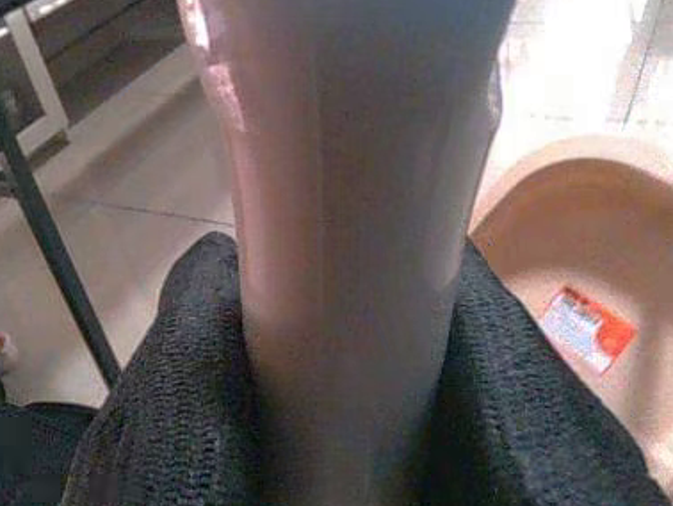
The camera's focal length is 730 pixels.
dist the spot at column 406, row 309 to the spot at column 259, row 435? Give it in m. About 0.020 m apart.
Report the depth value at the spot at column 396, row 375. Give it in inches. I'd say 2.6 in.
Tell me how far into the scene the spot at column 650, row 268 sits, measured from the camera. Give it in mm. That's 580 mm.
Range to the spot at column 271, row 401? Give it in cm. Roughly 7.0 cm.
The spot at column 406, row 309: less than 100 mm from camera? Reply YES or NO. YES.
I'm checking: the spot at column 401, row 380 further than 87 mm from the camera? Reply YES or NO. NO.
